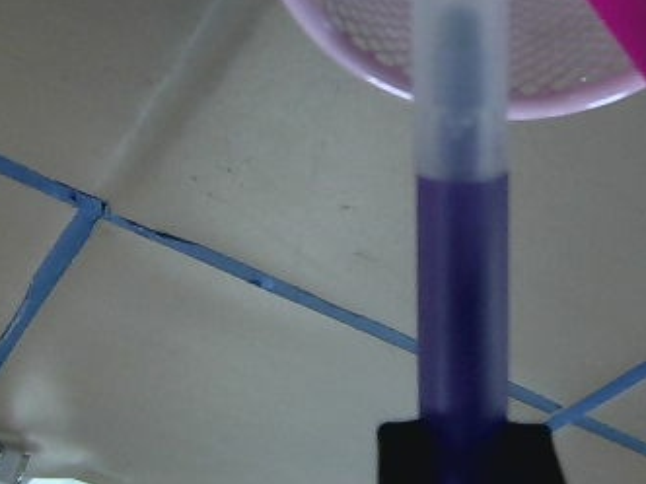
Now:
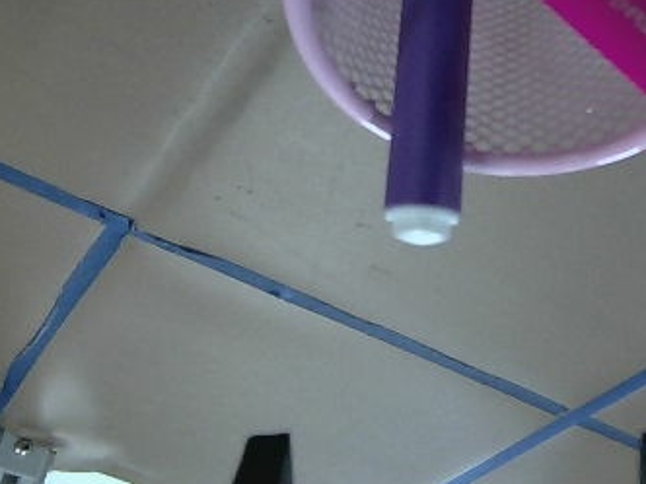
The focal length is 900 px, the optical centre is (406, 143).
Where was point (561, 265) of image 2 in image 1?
[555, 249]
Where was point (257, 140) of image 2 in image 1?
[236, 114]
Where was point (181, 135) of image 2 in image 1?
[156, 108]
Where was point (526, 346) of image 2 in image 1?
[518, 339]
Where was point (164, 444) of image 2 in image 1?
[142, 447]
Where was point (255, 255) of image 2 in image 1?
[235, 240]
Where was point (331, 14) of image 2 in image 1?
out of view
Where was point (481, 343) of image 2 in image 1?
hidden
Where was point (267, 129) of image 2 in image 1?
[246, 101]
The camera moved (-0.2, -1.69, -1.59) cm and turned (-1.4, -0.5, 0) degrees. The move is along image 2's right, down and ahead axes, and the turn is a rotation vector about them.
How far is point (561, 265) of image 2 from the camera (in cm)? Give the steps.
Same point in image 1: (555, 249)
Lens distortion: small
Corrected for the turn = (555, 249) rotated by (1.4, 0.5, 0) degrees = (563, 227)
Shift in y = 227 - 265 = -38 px
Pixels from centre = 227 - 143 = 84 px
Depth = (focal length * move down - pixels from centre * move ahead) / shift = (900 * (-1.69) - 84 * (-1.59)) / (-38) = (-1521 - (-133.56)) / (-38) = -1387.44 / (-38) = 36.5 cm
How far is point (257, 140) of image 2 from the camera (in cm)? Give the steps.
Same point in image 1: (236, 114)
Lens distortion: small
Corrected for the turn = (236, 114) rotated by (1.4, 0.5, 0) degrees = (244, 92)
Shift in y = 92 - 140 = -48 px
Pixels from centre = 92 - 143 = -51 px
Depth = (focal length * move down - pixels from centre * move ahead) / shift = (900 * (-1.69) - (-51) * (-1.59)) / (-48) = (-1521 - 81.09) / (-48) = -1602.09 / (-48) = 33.4 cm
